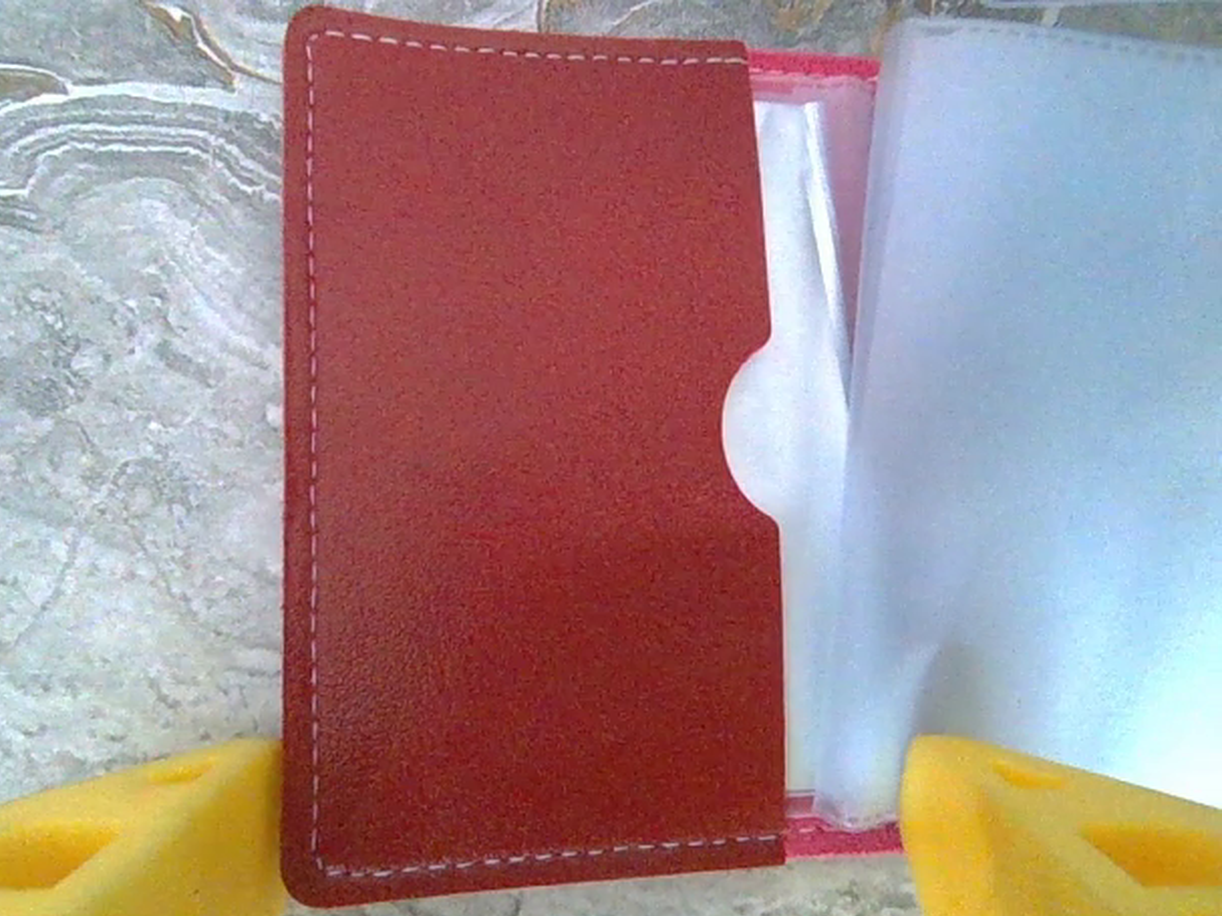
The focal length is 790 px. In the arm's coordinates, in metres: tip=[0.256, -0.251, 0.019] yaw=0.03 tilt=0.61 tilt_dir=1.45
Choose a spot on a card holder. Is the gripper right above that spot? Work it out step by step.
Card holder: at (520, 645)
Spot straight below the gripper: (598, 781)
Offset right in the picture: about -0.010 m
Offset up in the picture: about 0.015 m
Picture right, in the arm's axes = (cos(yaw), sin(yaw)) = (cos(0.03), sin(0.03)) = (1.000, 0.030)
Picture up, in the arm's axes = (-sin(yaw), cos(yaw)) = (-0.030, 1.000)
Move = offset right * picture right + offset up * picture up = -0.010 * (1.000, 0.030) + 0.015 * (-0.030, 1.000) = (-0.010, 0.015) m
Target = tip + move = (0.256, -0.251) + (-0.010, 0.015) = (0.246, -0.236) m
Length of the move = sqrt((-0.010)^2 + 0.015^2) = 0.018 m
Lined up (within 0.02 m)? 0.018 < 0.02, so yes
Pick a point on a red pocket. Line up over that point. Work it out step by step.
Red pocket: at (540, 282)
Spot straight below the gripper: (598, 781)
Offset right in the picture: about -0.007 m
Offset up in the picture: about 0.059 m
Picture right, in the arm's axes = (cos(yaw), sin(yaw)) = (cos(0.03), sin(0.03)) = (1.000, 0.030)
Picture up, in the arm's axes = (-sin(yaw), cos(yaw)) = (-0.030, 1.000)
Move = offset right * picture right + offset up * picture up = -0.007 * (1.000, 0.030) + 0.059 * (-0.030, 1.000) = (-0.009, 0.059) m
Target = tip + move = (0.256, -0.251) + (-0.009, 0.059) = (0.247, -0.192) m
Length of the move = sqrt((-0.009)^2 + 0.059^2) = 0.060 m
Lined up before moving (within 0.02 m)? 0.060 >= 0.02, so no
